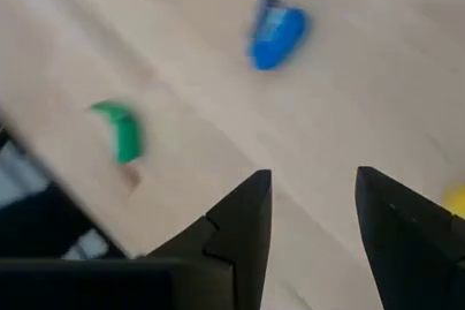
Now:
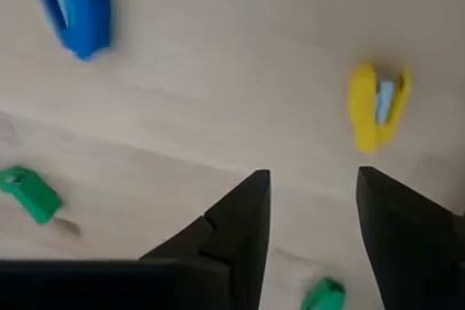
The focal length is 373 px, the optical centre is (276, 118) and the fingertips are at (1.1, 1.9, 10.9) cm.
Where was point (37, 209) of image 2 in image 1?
[121, 150]
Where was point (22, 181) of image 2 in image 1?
[126, 122]
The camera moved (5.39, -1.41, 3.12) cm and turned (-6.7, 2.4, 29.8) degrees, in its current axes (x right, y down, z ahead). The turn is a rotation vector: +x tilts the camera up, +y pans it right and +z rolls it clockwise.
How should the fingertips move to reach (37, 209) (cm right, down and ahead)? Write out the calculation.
Match in image 1: (121, 150)
Lens distortion: small
With the camera's turn undone = (121, 150) rotated by (6.7, -2.4, -29.8) degrees = (131, 185)
Disparity in x = 131 - 37 = 94 px
Pixels from centre = 131 - 276 = -145 px
Depth = (focal length * move right - pixels from centre * move ahead) / disparity = (373 * 5.39 - (-145) * 3.12) / 94 = (2010.47 - (-452.4)) / 94 = 2462.87 / 94 = 26.2 cm
Right of the camera ~ -17.0 cm
Down from the camera ~ 6.4 cm
From the fingertips = (right, down, depth) - fingertips = (-17.0, 6.4, 26.2) - (1.1, 1.9, 10.9) = (-18.1, 4.5, 15.3) cm
Between the fingers? no
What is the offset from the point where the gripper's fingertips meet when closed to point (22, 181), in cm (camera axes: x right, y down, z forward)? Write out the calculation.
Match in image 1: (126, 122)
Lens distortion: small
With the camera's turn undone = (126, 122) rotated by (6.7, -2.4, -29.8) degrees = (120, 159)
Disparity in x = 120 - 22 = 98 px
Pixels from centre = 120 - 276 = -156 px
Depth = (focal length * move right - pixels from centre * move ahead) / disparity = (373 * 5.39 - (-156) * 3.12) / 98 = (2010.47 - (-486.72)) / 98 = 2497.19 / 98 = 25.5 cm
Right of the camera ~ -17.6 cm
Down from the camera ~ 4.4 cm
From the fingertips = (right, down, depth) - fingertips = (-17.6, 4.4, 25.5) - (1.1, 1.9, 10.9) = (-18.7, 2.5, 14.6) cm
Between the fingers? no
